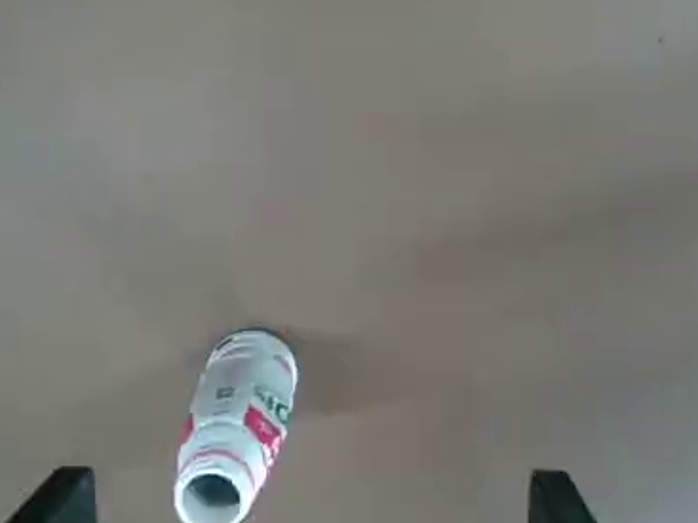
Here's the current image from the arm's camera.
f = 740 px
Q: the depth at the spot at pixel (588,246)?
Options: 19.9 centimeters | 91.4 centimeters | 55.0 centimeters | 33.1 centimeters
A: 55.0 centimeters
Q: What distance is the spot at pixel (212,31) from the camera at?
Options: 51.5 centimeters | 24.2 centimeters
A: 51.5 centimeters
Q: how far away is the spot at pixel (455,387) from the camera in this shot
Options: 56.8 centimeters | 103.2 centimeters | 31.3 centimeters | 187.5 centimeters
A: 56.8 centimeters
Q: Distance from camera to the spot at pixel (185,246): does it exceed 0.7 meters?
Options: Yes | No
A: No
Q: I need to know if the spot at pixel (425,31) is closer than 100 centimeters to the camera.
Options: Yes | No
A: Yes
